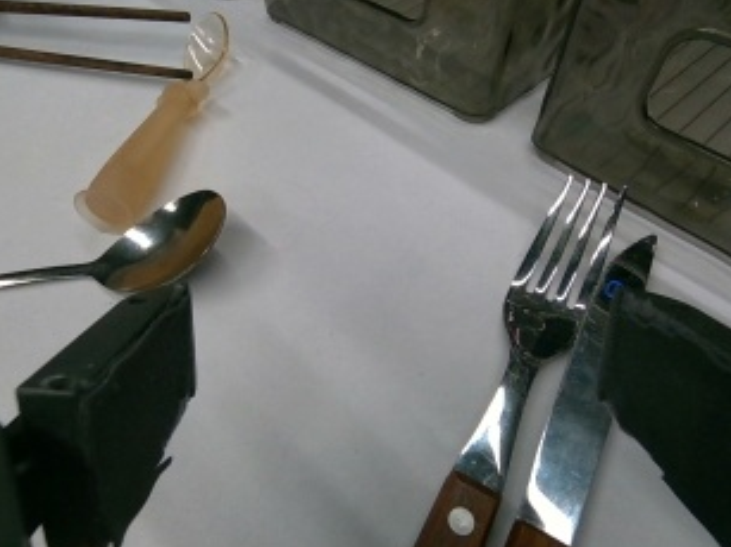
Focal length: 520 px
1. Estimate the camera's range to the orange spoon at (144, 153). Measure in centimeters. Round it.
It's about 19 centimeters away.
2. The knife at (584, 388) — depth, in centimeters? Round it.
The depth is 14 centimeters.
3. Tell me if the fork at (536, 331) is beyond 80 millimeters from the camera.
Yes
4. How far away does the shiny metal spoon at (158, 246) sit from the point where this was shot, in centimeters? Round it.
Close to 16 centimeters.
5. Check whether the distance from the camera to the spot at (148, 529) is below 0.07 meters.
No
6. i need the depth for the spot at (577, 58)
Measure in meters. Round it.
The depth is 0.17 meters.
